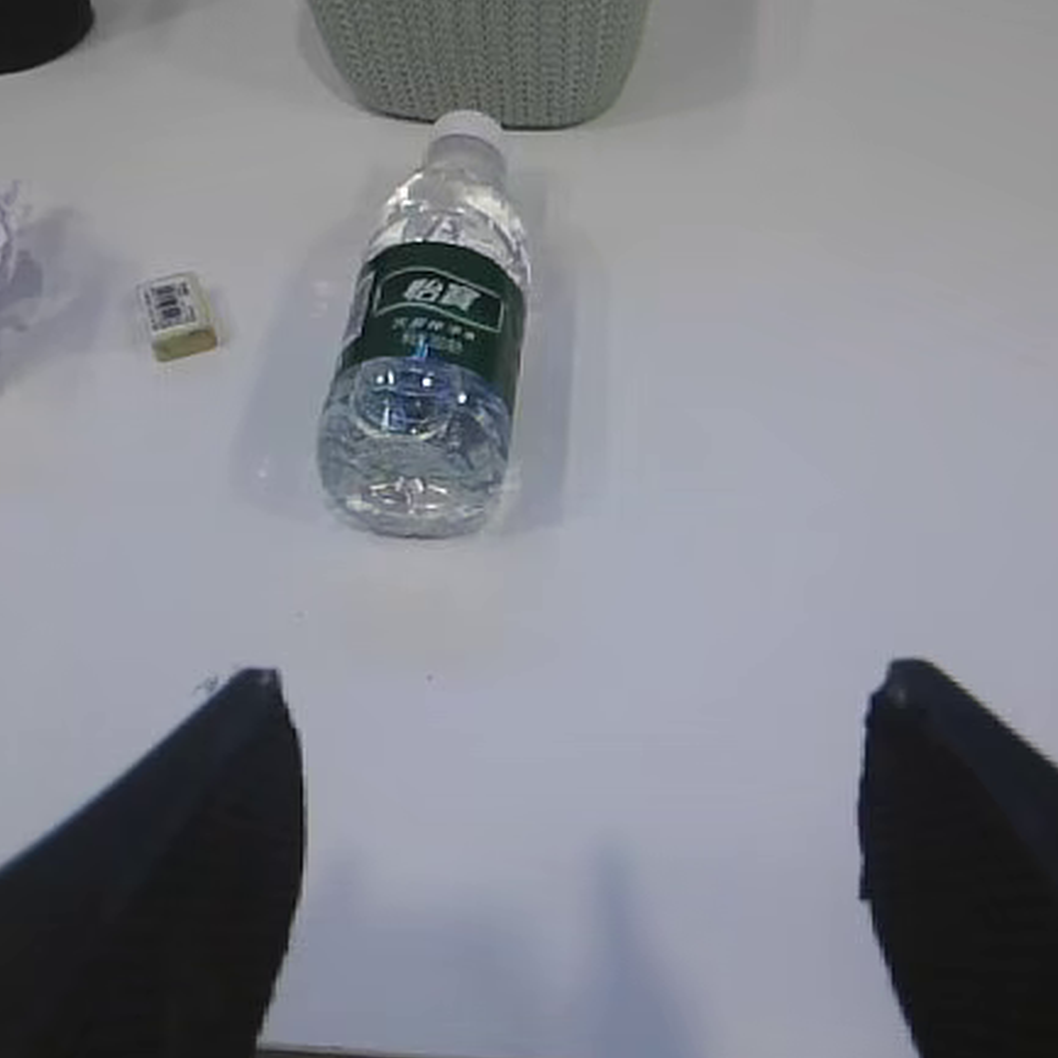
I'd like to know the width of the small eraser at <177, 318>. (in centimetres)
2.2 cm
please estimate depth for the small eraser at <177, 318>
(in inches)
17.4 in
